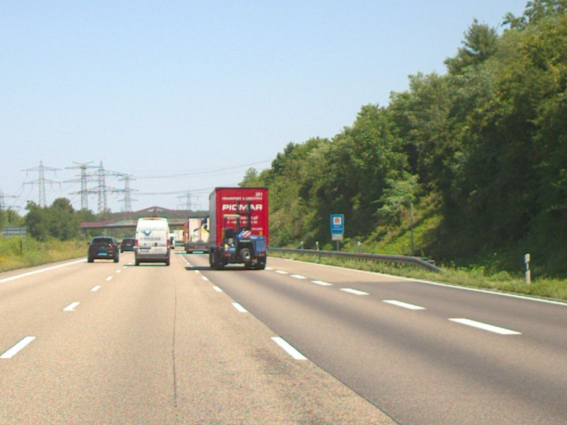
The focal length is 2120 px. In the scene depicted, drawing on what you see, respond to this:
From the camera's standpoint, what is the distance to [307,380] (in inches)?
918

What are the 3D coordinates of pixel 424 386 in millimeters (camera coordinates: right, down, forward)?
(1490, 1836, 22543)

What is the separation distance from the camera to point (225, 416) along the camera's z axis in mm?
18687

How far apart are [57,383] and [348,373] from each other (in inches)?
150

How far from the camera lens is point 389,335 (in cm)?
3407

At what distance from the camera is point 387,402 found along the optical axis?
20.2 metres

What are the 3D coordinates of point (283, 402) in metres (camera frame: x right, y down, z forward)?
(0.00, 1.79, 20.18)

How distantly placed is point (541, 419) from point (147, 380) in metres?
5.87

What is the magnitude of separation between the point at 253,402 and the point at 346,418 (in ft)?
6.03

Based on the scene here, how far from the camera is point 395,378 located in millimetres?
23838

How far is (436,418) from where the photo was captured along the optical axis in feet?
60.6

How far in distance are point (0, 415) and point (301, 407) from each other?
114 inches

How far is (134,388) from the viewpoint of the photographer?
2192cm

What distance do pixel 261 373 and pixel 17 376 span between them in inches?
112

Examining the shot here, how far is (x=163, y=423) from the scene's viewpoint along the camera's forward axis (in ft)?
58.9

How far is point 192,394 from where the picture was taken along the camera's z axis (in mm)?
21014

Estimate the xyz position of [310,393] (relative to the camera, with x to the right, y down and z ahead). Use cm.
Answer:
(27, 180, 2115)
